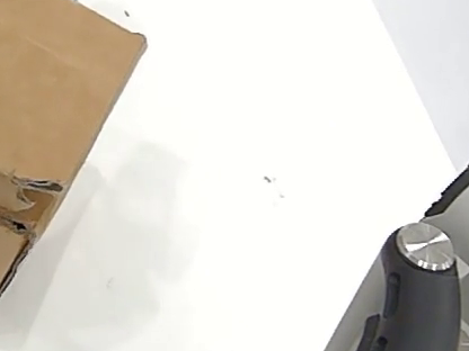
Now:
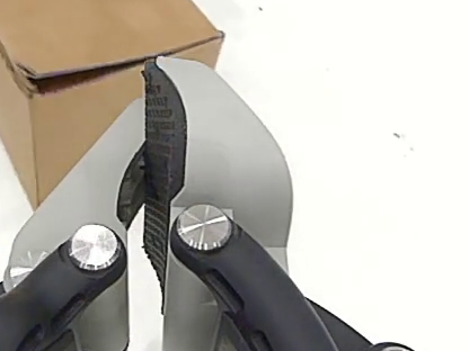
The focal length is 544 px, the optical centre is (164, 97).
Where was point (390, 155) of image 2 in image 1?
[263, 198]
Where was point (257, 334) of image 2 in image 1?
on the gripper
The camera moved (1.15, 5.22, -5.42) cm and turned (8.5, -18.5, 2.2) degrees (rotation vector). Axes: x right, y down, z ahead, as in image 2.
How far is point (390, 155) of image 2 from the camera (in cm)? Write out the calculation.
In image 1: (263, 198)
Lens distortion: too large to triangulate
Depth by eye ≈ 27.8 cm
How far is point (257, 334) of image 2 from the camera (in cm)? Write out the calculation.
In image 1: it moves with the camera, so can't triangulate
Depth by eye ≈ 7.4 cm
